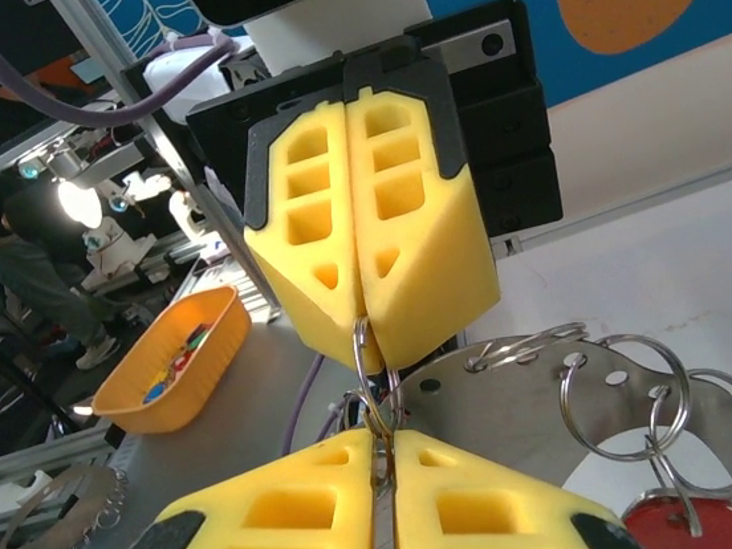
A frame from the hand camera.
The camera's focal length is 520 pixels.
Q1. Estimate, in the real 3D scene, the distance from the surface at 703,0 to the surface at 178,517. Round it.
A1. 74 cm

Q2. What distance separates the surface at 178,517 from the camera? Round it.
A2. 6 cm

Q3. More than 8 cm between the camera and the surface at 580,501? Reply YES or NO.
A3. NO

